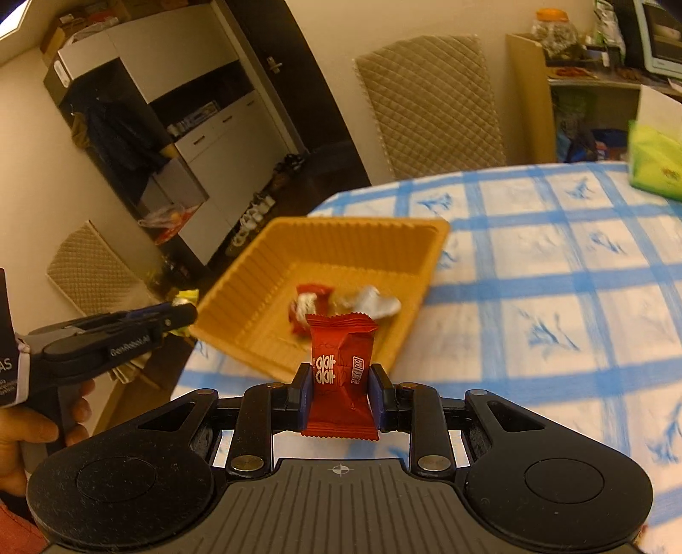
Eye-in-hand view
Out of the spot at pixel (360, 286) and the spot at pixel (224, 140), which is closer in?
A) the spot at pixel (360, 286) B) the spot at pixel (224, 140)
A
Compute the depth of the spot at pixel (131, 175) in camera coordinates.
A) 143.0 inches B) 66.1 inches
B
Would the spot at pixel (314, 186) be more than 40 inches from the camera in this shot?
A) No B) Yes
B
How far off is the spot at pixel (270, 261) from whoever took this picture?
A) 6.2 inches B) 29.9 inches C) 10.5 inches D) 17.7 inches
D
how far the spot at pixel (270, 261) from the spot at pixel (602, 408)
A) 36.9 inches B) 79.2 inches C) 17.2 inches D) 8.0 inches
C
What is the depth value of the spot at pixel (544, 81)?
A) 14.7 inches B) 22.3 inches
B
